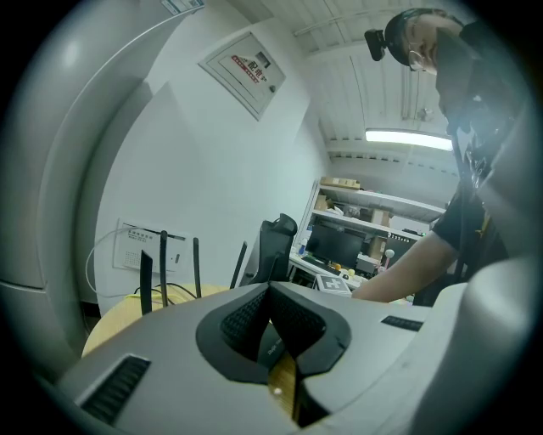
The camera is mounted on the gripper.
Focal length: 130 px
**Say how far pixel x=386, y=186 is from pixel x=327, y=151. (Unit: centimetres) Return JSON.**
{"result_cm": 130.5}

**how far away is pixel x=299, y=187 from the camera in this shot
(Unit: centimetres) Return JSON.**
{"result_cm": 167.7}

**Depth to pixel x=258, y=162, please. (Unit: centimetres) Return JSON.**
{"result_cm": 78.4}

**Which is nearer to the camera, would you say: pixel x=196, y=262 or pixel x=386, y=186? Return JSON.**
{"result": "pixel x=196, y=262"}

